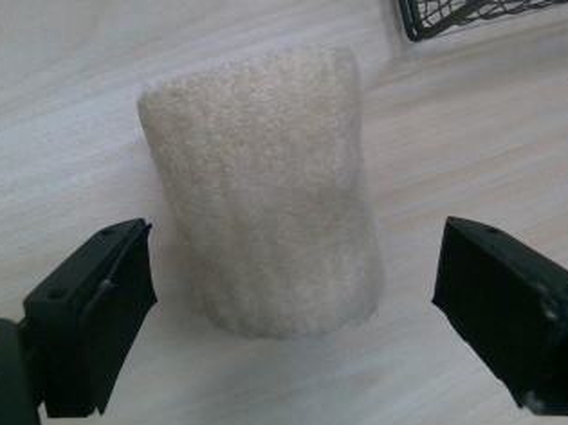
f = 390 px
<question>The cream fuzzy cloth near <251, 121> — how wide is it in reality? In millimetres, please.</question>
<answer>52 millimetres</answer>
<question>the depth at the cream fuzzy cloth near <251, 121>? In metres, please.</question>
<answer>0.092 metres</answer>
